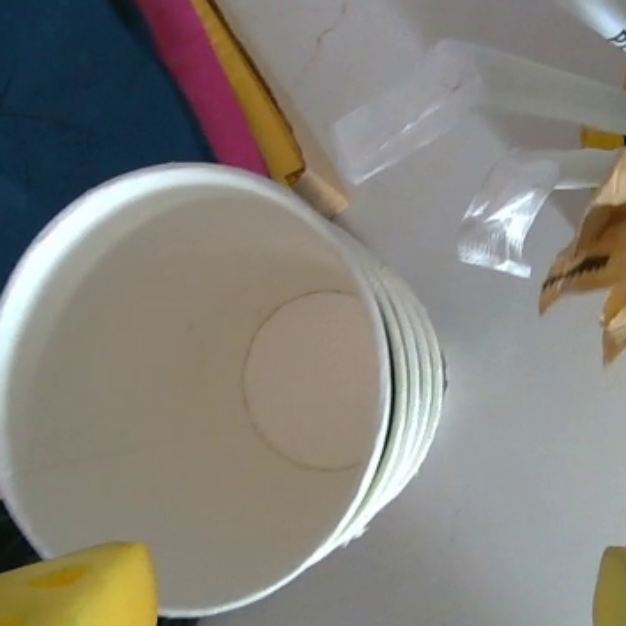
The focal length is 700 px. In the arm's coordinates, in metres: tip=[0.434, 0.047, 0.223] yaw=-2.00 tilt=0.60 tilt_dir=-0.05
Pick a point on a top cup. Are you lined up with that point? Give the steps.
Top cup: pixel (193, 384)
Going straight down, the gripper lands at: (492, 450)
Offset right in the image ≈ -0.082 m
Offset up in the image ≈ 0.026 m
Image right, in the arm's axes = (cos(yaw), sin(yaw)) = (cos(-2.00), sin(-2.00)) = (-0.416, -0.909)
Image up, in the arm's axes = (-sin(yaw), cos(yaw)) = (0.909, -0.416)
Move = offset right × image right + offset up × image up = -0.082 × (-0.416, -0.909) + 0.026 × (0.909, -0.416) = (0.058, 0.064) m
Goal = tip + move = (0.434, 0.047) + (0.058, 0.064) = (0.492, 0.111) m
Distance to move = √(0.058² + 0.064²) = 0.086 m
Lined up (within 0.02 m)? 0.086 ≥ 0.02, so no
